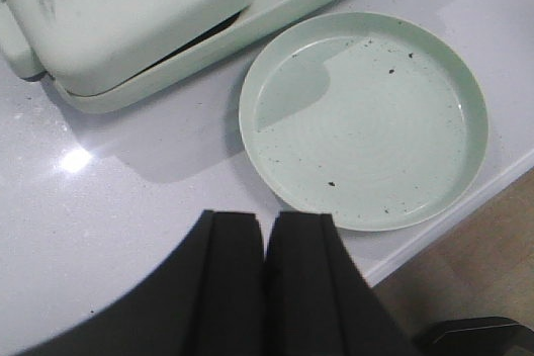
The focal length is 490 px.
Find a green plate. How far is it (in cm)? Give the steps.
Location: (364, 114)
Opposite edges: (240, 121), (486, 121)
Size in pixels = 486 - 240 = 246 px
True size ≈ 18.3 cm
Depth = focal length × true size / size in pixels = 490 × 18.3 / 246 = 36.5 cm
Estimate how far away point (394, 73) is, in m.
0.403
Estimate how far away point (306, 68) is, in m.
0.406
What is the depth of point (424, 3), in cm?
44.1
